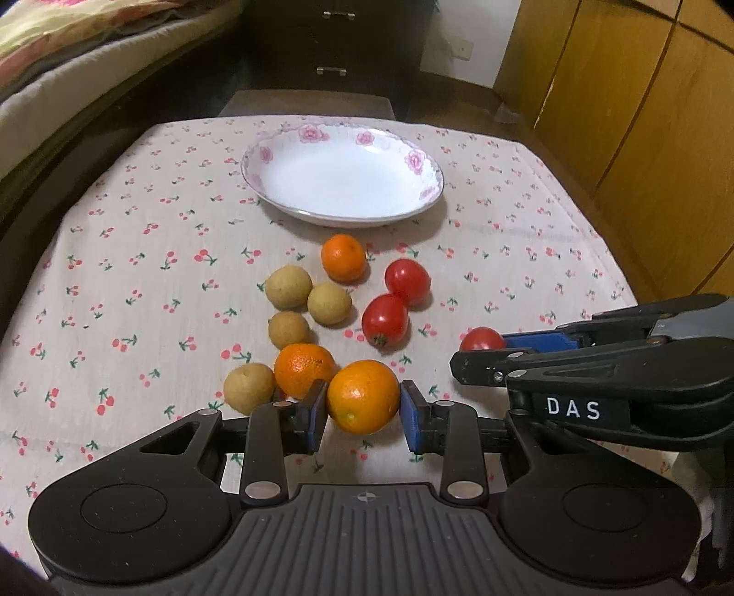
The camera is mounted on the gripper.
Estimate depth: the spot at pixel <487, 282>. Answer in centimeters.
about 27.2 cm
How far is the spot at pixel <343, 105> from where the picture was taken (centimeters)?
about 48.6 cm
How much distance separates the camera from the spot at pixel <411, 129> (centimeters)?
about 42.4 cm
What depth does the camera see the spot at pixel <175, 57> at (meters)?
about 0.420 m
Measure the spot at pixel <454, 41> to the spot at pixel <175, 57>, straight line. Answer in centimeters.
about 119.8 cm
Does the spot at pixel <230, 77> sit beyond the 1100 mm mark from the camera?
no
